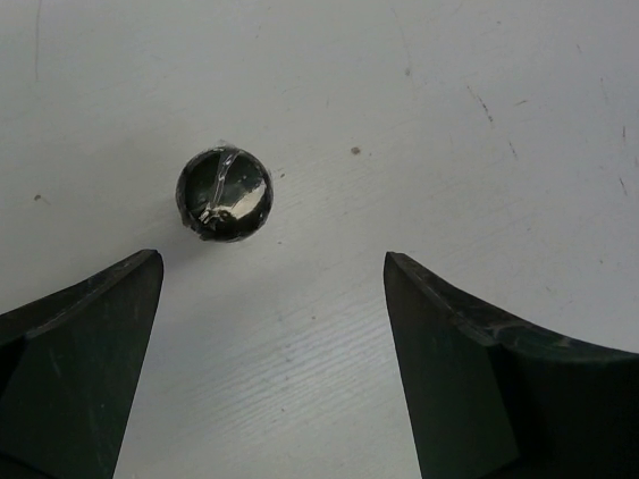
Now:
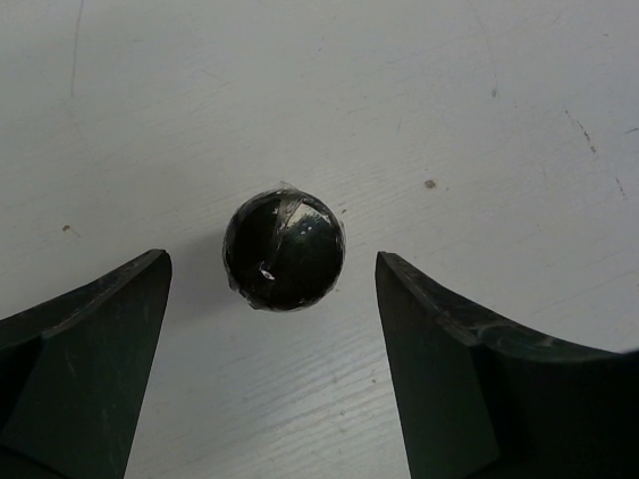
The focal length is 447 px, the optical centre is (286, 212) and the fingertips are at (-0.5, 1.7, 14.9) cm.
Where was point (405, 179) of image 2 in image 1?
[334, 147]
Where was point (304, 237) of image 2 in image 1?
[241, 184]
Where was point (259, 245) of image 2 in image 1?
[204, 190]
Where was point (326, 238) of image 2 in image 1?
[258, 184]
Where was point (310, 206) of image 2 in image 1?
[244, 158]
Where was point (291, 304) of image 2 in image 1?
[231, 235]
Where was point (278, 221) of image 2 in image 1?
[219, 171]
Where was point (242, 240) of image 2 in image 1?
[190, 186]
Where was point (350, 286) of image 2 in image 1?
[288, 238]
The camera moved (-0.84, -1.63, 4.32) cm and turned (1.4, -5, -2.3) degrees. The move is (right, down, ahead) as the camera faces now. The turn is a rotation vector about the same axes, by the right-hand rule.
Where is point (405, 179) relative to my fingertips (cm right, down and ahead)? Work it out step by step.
In image 1: (334, 147)
Lens distortion: small
With the camera's turn undone = (334, 147) rotated by (-1.4, 5, 2.3) degrees = (376, 160)
Shift in x = 376 - 405 = -29 px
Pixels from centre = 376 - 286 = 90 px
Depth = (focal length × move right - pixels from centre × move ahead) / shift = (447 × (-0.84) - 90 × 4.32) / (-29) = (-375.48 - 388.8) / (-29) = -764.28 / (-29) = 26.4 cm
Right of the camera = (x - centre x) × depth / focal length = (405 - 286) × 26.4 / 447 = 7.0 cm
Down from the camera = (y - centre y) × depth / focal length = (179 - 212) × 26.4 / 447 = -1.9 cm
From the fingertips = (right, down, depth) - fingertips = (7.0, -1.9, 26.4) - (-0.5, 1.7, 14.9) = (7.5, -3.6, 11.5) cm
Between the fingers? no
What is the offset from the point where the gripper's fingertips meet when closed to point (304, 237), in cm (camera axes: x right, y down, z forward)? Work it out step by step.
In image 1: (241, 184)
Lens distortion: small
With the camera's turn undone = (241, 184) rotated by (-1.4, 5, 2.3) degrees = (281, 194)
Shift in y = 194 - 237 = -43 px
Pixels from centre = 194 - 212 = -18 px
Depth = (focal length × move down - pixels from centre × move ahead) / shift = (447 × (-1.63) - (-18) × 4.32) / (-43) = (-728.61 - (-77.76)) / (-43) = -650.85 / (-43) = 15.1 cm
Right of the camera = (x - centre x) × depth / focal length = (304 - 286) × 15.1 / 447 = 0.6 cm
Down from the camera = (y - centre y) × depth / focal length = (237 - 212) × 15.1 / 447 = 0.8 cm
From the fingertips = (right, down, depth) - fingertips = (0.6, 0.8, 15.1) - (-0.5, 1.7, 14.9) = (1.1, -0.9, 0.2) cm
Between the fingers? maybe
